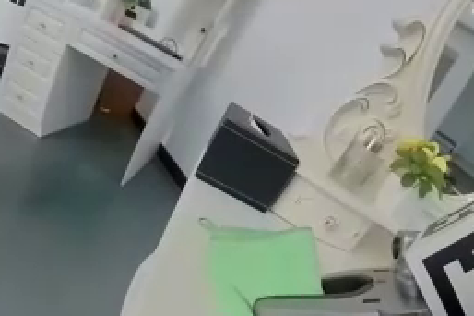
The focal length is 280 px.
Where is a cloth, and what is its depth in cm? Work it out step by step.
Position in the image: (268, 265)
Endpoints: (211, 271), (316, 249)
Span in the image = √((316 - 211)² + (271 - 249)²) = 107 px
Real span ≈ 9.1 cm
Distance = focal length × real span / span in the image = 280 × 9.1 / 107 = 23.8 cm
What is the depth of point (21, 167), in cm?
118.6
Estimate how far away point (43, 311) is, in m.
0.773
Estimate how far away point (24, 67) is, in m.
1.272
